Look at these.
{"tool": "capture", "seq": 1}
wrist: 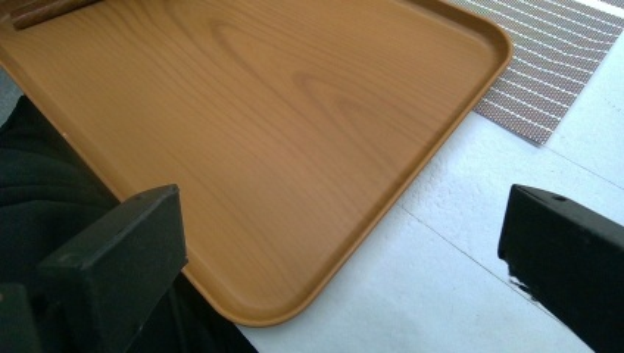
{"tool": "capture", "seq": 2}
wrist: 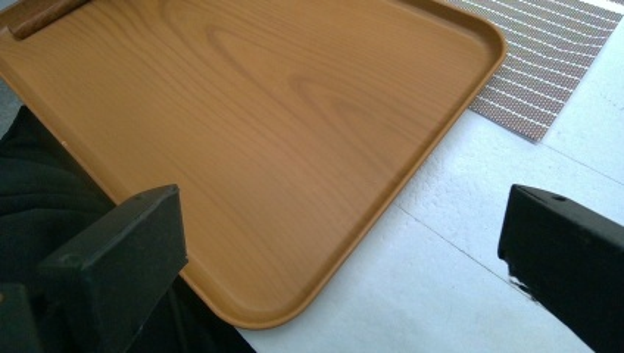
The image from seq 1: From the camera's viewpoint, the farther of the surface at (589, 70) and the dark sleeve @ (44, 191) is the surface at (589, 70).
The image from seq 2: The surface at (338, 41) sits 251 millimetres from the camera.
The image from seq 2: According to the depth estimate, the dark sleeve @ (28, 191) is 199 millimetres from the camera.
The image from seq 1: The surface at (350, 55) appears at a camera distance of 241 millimetres.
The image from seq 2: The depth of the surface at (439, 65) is 231 millimetres.
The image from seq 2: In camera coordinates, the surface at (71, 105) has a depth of 243 millimetres.
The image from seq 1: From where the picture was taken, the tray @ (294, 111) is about 220 millimetres away.
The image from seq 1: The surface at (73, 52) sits 263 millimetres from the camera.
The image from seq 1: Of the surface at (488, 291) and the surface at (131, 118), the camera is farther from the surface at (131, 118).
